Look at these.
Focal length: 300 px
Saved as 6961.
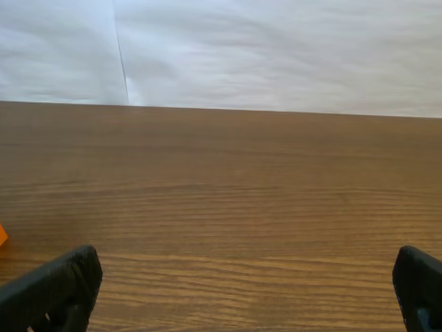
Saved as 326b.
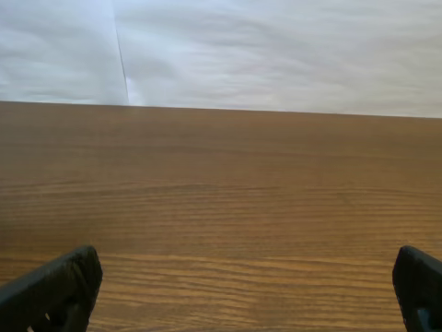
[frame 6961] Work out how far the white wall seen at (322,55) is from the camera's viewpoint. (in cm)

54.5

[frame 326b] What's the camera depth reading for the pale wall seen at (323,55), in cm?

54.5

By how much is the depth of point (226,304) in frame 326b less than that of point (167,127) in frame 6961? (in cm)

29.1

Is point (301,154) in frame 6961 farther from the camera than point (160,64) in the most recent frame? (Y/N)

N

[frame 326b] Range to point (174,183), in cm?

41.3

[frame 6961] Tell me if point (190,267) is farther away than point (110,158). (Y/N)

N

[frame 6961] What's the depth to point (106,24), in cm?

55.5

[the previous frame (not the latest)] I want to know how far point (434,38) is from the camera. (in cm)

50.7

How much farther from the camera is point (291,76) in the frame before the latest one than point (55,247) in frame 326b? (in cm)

25.0

